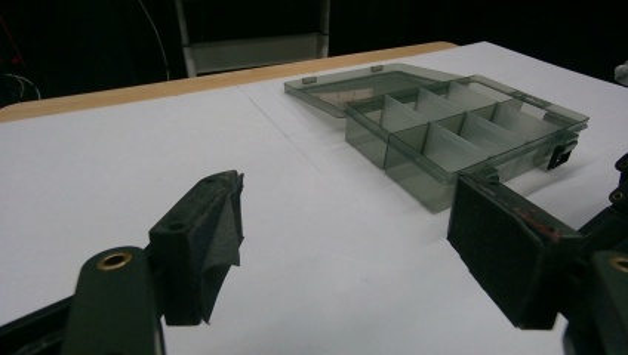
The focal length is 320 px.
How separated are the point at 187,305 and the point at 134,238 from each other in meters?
0.275

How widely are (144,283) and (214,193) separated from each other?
0.096ft

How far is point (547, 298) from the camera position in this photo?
0.068 meters

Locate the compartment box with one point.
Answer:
(458, 133)

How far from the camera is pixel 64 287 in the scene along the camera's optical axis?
260 millimetres

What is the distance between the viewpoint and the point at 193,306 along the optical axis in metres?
0.072

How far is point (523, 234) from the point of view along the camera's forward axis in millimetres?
69

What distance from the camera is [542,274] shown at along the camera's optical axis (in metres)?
0.066

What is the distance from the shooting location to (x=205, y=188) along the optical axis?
0.278ft

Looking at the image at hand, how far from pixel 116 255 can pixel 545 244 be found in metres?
0.088

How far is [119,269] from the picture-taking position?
6.1 cm

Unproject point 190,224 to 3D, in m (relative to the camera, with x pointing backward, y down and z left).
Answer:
(-0.068, 0.010, 0.026)

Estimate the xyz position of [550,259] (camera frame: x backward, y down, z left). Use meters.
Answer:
(-0.064, 0.017, -0.048)

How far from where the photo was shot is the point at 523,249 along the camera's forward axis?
6.9 cm

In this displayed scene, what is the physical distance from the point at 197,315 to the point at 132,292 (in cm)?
2.1
